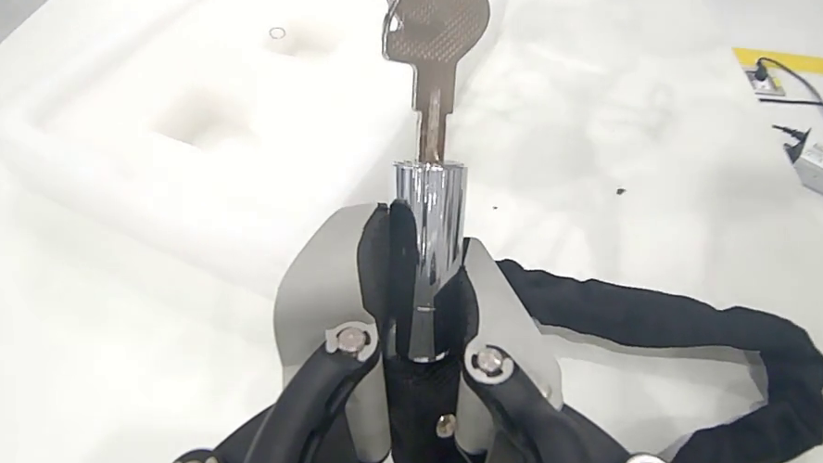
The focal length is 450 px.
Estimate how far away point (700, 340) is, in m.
0.20
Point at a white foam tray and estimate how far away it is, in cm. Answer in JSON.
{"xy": [212, 137], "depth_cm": 24.8}
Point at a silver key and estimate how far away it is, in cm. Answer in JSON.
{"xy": [438, 15], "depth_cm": 10.3}
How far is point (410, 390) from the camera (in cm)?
11.0
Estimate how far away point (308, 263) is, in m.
0.11
